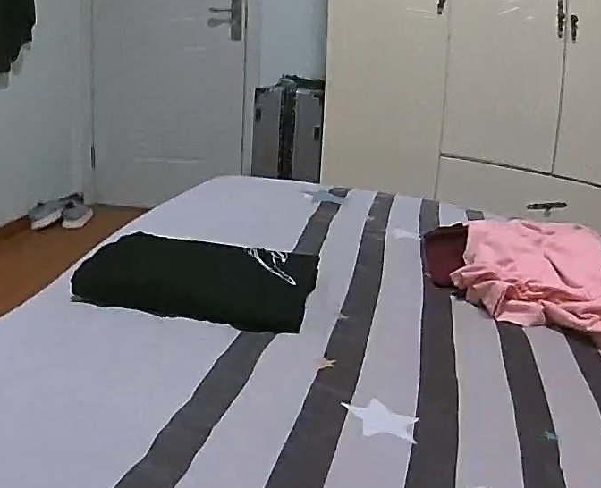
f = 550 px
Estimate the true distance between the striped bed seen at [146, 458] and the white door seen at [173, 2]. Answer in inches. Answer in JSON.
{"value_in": 93.8}
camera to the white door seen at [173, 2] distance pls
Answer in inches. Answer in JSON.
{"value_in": 91.8}
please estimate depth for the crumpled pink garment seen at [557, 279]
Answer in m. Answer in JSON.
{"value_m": 0.749}
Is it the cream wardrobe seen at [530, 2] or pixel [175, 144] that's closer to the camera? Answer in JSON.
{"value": "cream wardrobe seen at [530, 2]"}
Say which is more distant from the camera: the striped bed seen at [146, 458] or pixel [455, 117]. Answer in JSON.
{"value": "pixel [455, 117]"}
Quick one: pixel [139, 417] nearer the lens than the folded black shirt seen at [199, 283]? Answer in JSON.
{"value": true}
